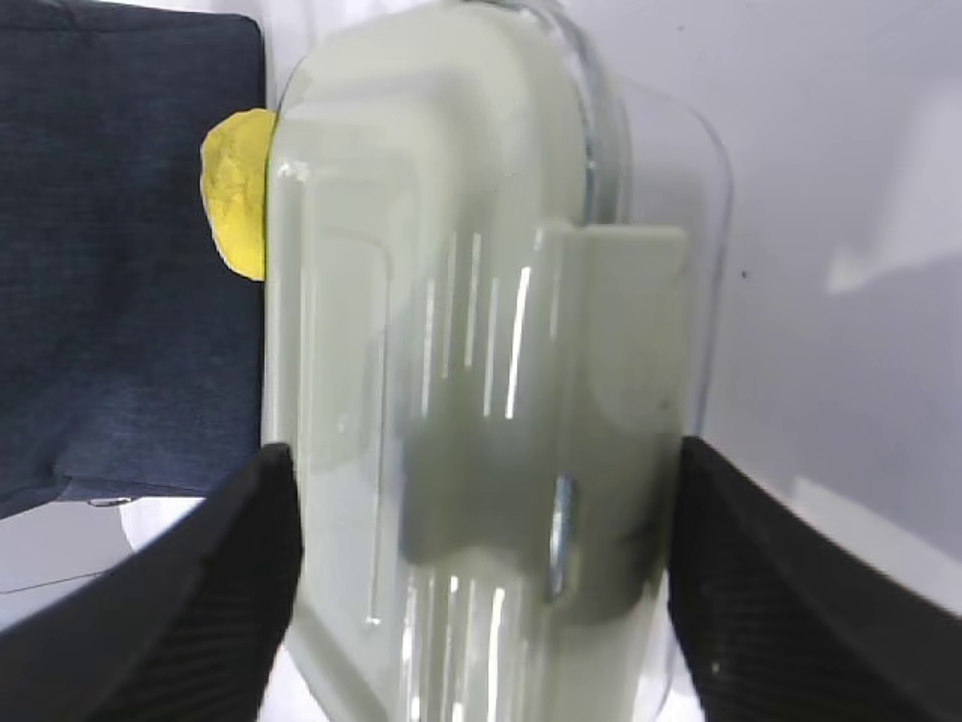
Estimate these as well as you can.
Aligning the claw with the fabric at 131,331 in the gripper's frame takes 13.9 centimeters to the left and 5.3 centimeters down.
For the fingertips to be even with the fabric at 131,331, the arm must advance 18.3 centimeters.
